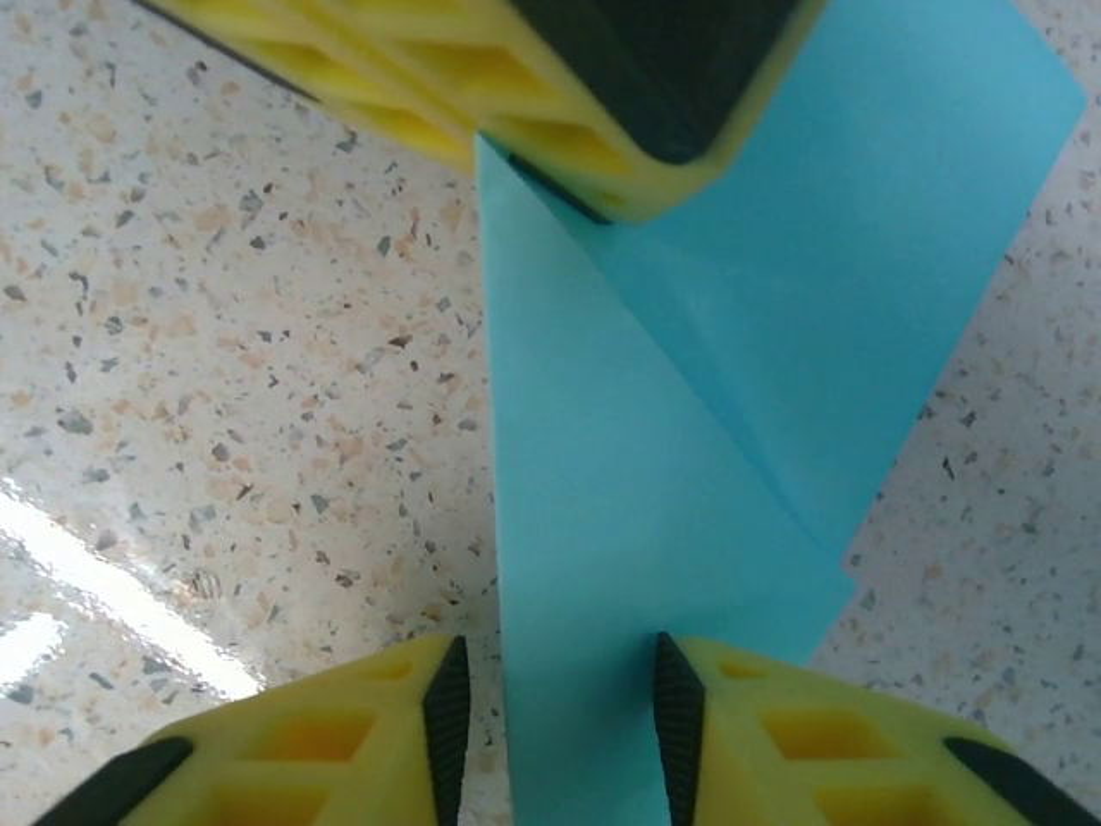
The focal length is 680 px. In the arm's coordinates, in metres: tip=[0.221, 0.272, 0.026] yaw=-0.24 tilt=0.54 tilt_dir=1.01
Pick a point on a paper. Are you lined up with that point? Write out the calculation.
Paper: at (688, 448)
Where the gripper would land: (553, 655)
Gap right in the picture ≈ 0.023 m
Gap up in the picture ≈ 0.030 m
Picture right, in the arm's axes = (cos(yaw), sin(yaw)) = (cos(-0.24), sin(-0.24)) = (0.971, -0.238)
Picture up, in the arm's axes = (-sin(yaw), cos(yaw)) = (0.238, 0.971)
Move = gap right · picture right + gap up · picture up = 0.023 · (0.971, -0.238) + 0.030 · (0.238, 0.971) = (0.029, 0.024) m
Goal = tip + move = (0.221, 0.272) + (0.029, 0.024) = (0.250, 0.296) m
Length of the move = √(0.029² + 0.024²) = 0.038 m
Lined up (within 0.02 m)? 0.038 ≥ 0.02, so no
